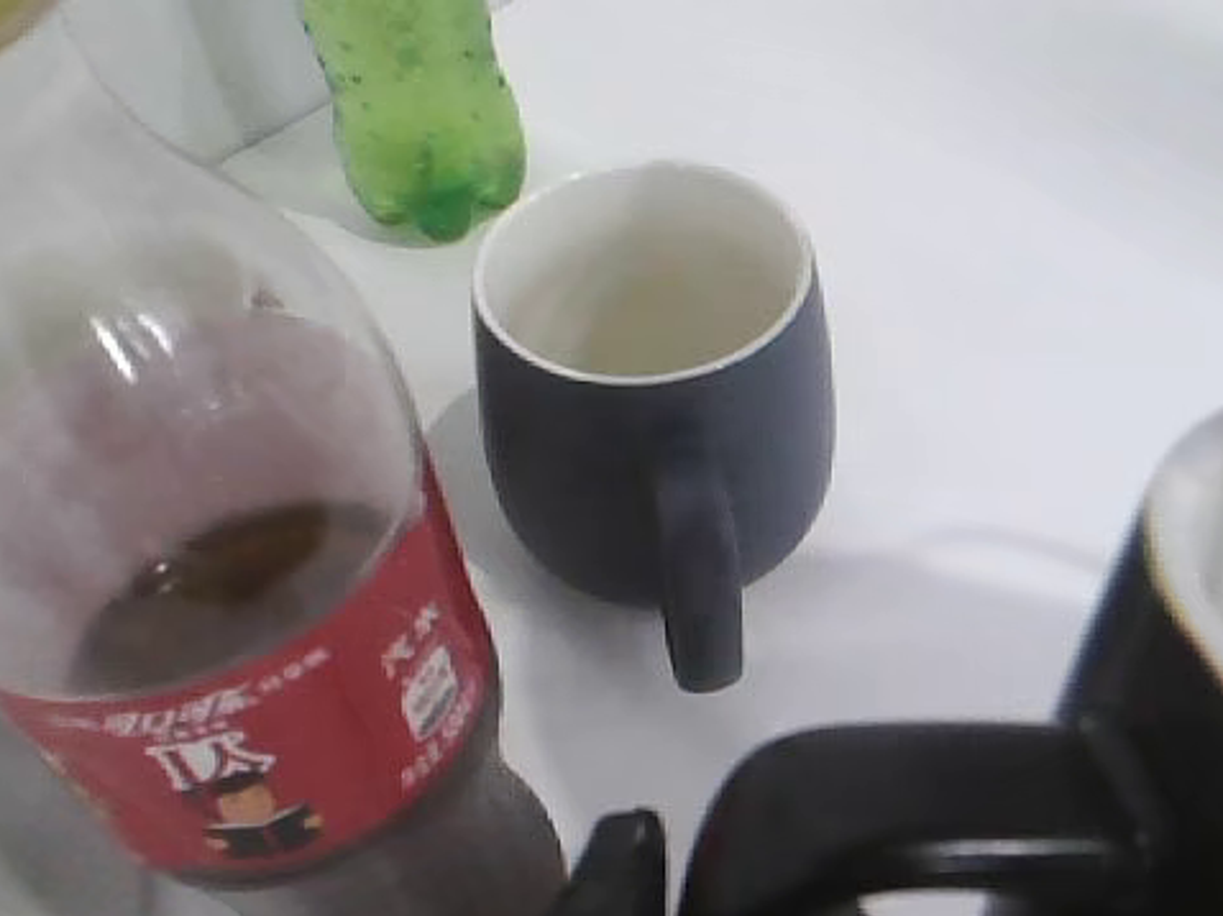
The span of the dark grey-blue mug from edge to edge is 8.3 cm.
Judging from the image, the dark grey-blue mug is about 12.4 cm long.
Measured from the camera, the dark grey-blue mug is 25.7 cm away.
